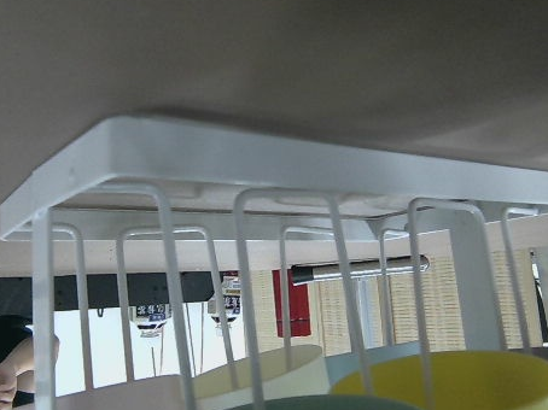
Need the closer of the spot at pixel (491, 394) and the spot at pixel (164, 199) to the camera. spot at pixel (164, 199)
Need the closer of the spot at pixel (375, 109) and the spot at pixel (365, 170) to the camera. spot at pixel (375, 109)
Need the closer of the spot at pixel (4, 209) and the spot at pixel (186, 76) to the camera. spot at pixel (186, 76)
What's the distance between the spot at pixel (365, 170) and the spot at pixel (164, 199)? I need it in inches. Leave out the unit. 2.4
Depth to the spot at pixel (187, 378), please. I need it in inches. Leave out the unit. 6.1
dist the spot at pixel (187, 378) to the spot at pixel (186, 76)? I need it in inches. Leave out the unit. 3.4
